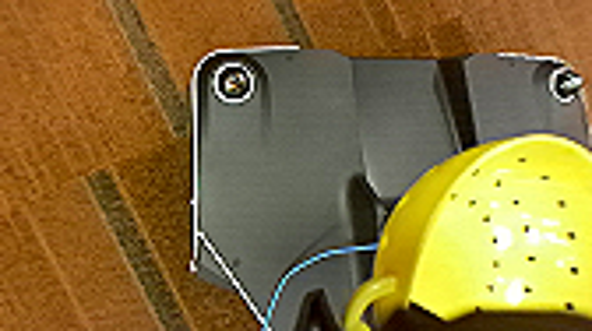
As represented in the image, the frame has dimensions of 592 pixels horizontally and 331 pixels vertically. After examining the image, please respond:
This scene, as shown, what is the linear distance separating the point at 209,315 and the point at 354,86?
0.56 meters

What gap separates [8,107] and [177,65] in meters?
0.33

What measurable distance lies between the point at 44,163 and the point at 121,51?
277mm

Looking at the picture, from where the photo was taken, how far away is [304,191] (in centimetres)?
43.2

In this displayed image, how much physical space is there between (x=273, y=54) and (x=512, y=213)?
374mm

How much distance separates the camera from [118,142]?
2.182ft

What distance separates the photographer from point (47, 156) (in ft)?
2.10

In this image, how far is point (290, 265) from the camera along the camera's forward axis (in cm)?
41.2

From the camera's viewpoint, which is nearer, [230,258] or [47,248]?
[230,258]

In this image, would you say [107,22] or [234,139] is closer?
[234,139]

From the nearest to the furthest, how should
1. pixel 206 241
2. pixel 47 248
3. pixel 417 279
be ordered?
pixel 417 279
pixel 206 241
pixel 47 248

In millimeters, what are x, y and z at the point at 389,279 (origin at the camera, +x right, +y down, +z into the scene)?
(41, 50, 141)

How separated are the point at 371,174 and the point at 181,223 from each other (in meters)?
0.43

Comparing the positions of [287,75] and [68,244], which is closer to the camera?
[287,75]

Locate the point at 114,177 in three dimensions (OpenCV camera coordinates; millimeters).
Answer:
(-375, 25, 661)

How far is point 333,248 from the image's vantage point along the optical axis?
0.42 metres

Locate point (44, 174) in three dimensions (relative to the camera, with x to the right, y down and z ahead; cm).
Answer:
(-50.4, 1.7, 63.9)

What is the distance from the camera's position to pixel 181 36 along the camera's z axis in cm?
69.6

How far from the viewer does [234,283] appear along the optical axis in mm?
402

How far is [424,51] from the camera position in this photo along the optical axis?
0.82 metres

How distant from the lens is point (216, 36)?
710 mm

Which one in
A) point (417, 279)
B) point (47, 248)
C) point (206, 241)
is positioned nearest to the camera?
point (417, 279)

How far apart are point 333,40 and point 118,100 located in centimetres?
50.0
